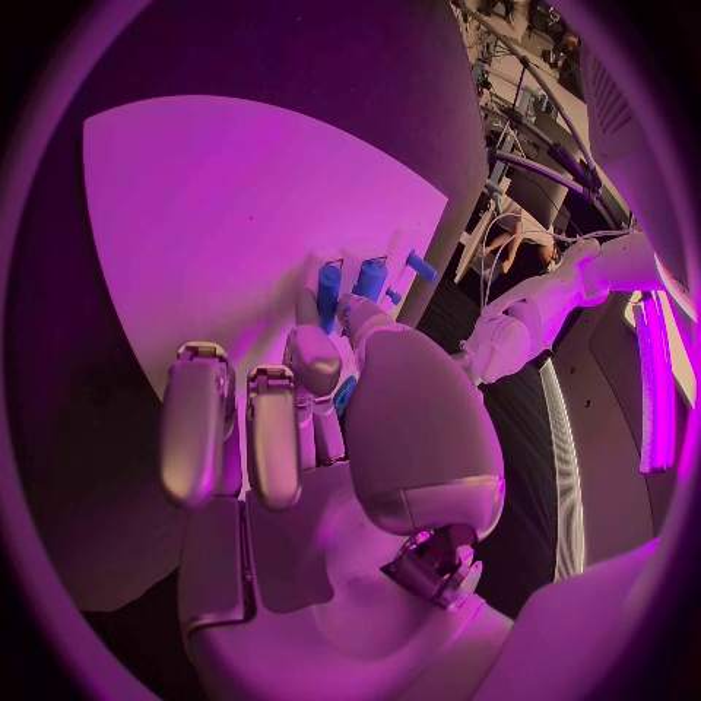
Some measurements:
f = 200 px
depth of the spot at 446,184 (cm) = 23
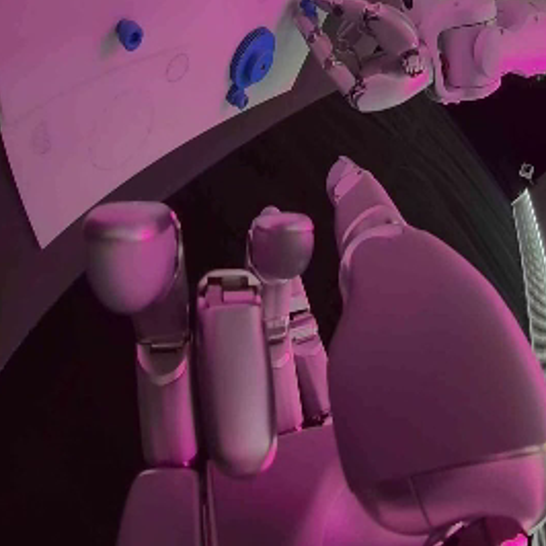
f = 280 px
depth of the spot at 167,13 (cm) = 16
